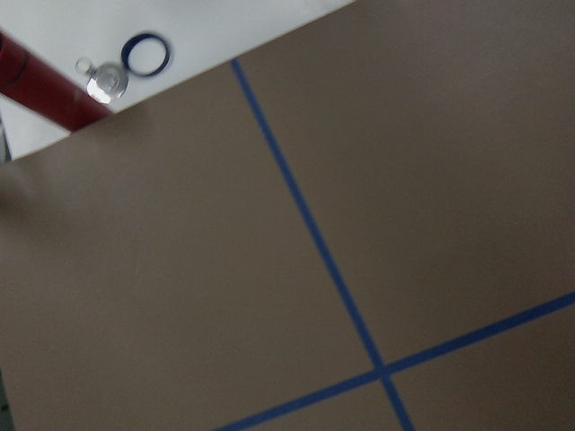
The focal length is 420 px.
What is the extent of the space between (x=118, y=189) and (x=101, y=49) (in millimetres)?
199

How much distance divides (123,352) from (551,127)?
48.8 centimetres

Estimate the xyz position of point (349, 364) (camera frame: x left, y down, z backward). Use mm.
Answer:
(-59, 141, -400)

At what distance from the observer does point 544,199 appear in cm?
39.0

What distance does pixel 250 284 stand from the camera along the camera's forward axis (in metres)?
0.430

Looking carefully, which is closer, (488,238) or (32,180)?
(488,238)

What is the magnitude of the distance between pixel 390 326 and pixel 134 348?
26.7 cm

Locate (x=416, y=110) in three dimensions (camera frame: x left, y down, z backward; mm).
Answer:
(-131, -109, -425)

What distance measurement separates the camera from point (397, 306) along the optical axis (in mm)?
400

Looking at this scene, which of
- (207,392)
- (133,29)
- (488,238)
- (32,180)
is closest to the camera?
(488,238)

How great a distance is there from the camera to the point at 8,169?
0.502m

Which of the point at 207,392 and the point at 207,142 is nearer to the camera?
the point at 207,392

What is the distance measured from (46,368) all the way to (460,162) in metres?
0.486

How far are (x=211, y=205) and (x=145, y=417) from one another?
22.9 cm

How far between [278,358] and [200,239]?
0.147 metres

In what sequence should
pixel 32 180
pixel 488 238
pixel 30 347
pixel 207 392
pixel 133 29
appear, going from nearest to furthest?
pixel 488 238 → pixel 207 392 → pixel 30 347 → pixel 32 180 → pixel 133 29

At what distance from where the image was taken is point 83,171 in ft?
1.586

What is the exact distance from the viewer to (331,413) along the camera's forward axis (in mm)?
397

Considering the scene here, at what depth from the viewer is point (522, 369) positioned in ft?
1.222

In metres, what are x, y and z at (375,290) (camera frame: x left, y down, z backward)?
(-0.086, 0.071, -0.406)

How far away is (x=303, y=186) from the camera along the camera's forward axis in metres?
0.434

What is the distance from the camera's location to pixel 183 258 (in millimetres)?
447

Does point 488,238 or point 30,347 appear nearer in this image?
point 488,238
